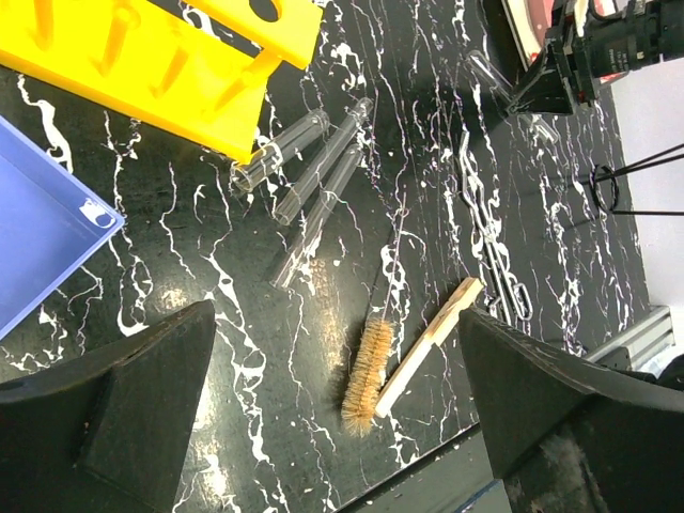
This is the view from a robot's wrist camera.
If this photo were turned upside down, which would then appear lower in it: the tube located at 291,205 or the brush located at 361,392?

The tube

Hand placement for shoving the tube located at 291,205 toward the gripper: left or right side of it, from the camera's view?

Left

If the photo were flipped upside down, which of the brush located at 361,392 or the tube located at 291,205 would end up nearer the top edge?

The brush

